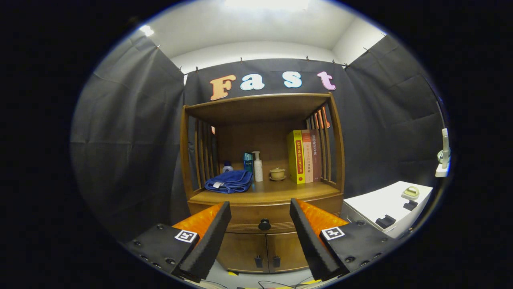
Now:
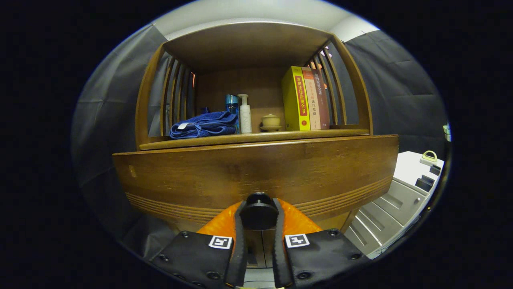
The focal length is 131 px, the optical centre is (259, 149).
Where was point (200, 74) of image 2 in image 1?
[218, 127]
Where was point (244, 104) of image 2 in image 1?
[257, 160]
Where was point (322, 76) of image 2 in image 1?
[317, 135]
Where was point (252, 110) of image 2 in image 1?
[263, 164]
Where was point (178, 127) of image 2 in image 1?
[213, 185]
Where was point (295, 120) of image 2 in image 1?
[294, 175]
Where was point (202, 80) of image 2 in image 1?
[221, 132]
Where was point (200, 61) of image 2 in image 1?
[219, 120]
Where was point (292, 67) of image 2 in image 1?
[294, 131]
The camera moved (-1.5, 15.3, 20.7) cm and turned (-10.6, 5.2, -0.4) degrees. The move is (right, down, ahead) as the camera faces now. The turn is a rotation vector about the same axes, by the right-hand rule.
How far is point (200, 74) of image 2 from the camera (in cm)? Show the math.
Match in image 1: (218, 127)
Lens distortion: too large to triangulate
Depth by eye ≈ 55.4 cm
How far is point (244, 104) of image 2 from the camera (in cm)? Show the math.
Match in image 1: (257, 160)
Lens distortion: too large to triangulate
Depth by eye ≈ 55.4 cm
